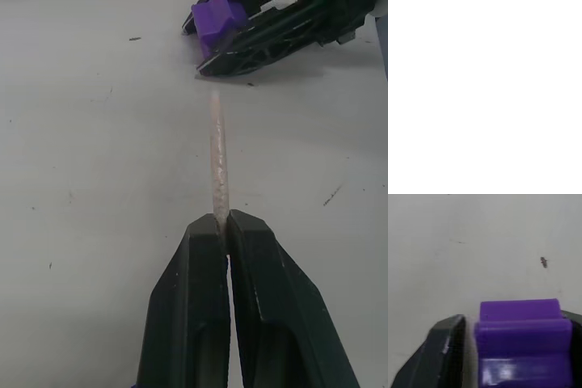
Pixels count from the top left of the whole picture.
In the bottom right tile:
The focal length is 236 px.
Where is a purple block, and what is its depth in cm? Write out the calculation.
Pixel: (523, 343)
Opposite edges: (477, 347), (570, 345)
Apparent size = √((570 − 477)² + (347 − 345)²) = 93 px
Real size ≈ 3.1 cm
Depth = focal length × real size / apparent size = 236 × 3.1 / 93 = 7.9 cm
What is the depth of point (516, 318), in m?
0.080
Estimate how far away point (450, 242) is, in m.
0.136
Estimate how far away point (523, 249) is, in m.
0.128
